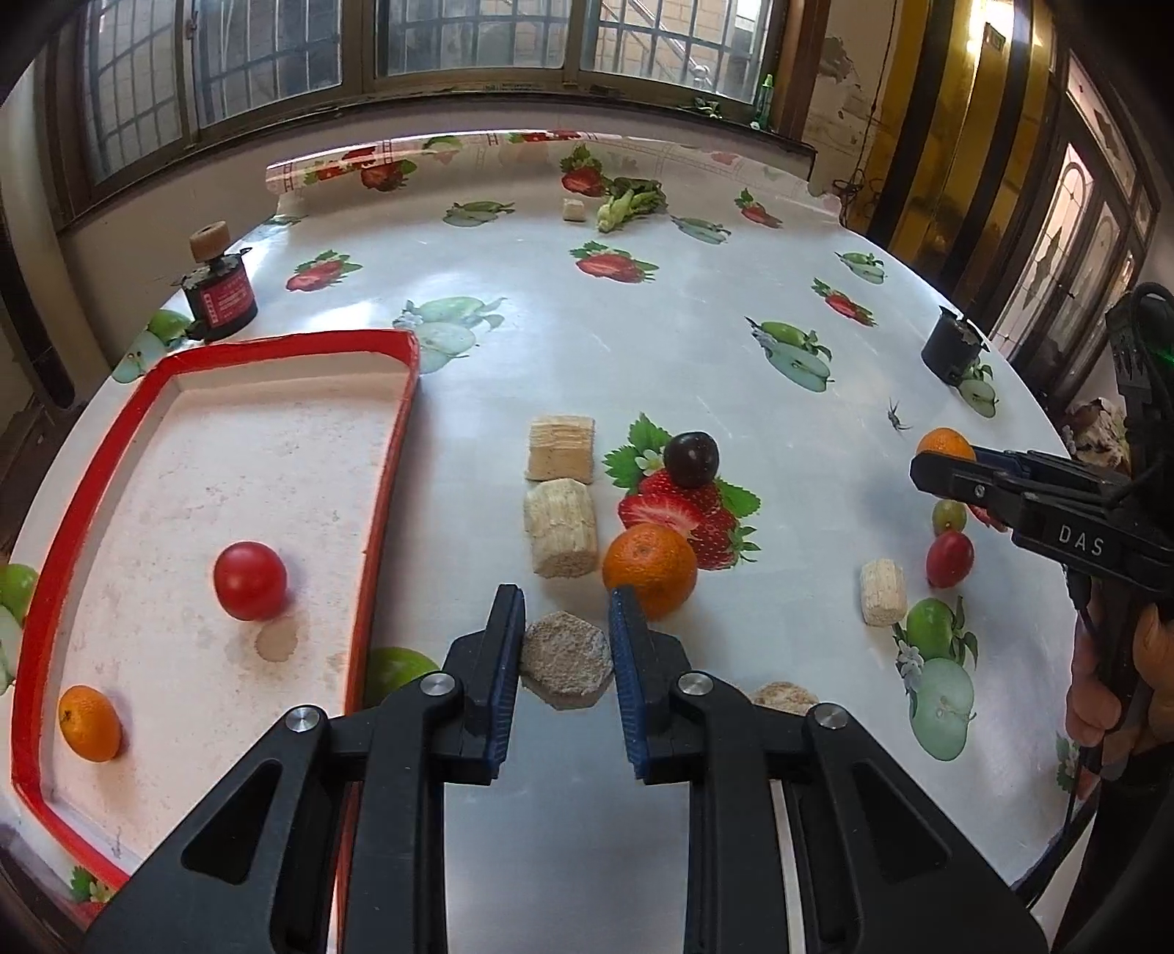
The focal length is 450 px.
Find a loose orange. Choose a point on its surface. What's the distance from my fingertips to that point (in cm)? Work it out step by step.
Where the fingertips would meet: pixel (563, 599), depth ≈ 13.1 cm
Loose orange: pixel (650, 569), depth ≈ 15.5 cm
Ahead = object depth - fingertip depth = 15.5 - 13.1 = 2.4 cm
Right of the fingertips ≈ 3.1 cm
Down from the fingertips ≈ -0.4 cm
Distance = sqrt(ahead^2 + right^2 + down^2) = sqrt(2.4^2 + 3.1^2 + (-0.4)^2) = 3.9 cm
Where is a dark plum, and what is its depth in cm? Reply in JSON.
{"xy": [692, 460], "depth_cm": 20.4}
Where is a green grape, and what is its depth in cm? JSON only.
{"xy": [949, 516], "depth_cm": 20.0}
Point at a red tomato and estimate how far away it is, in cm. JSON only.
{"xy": [250, 578], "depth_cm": 13.9}
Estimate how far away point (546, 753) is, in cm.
13.7
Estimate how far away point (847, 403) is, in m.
0.279
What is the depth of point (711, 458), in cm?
20.5
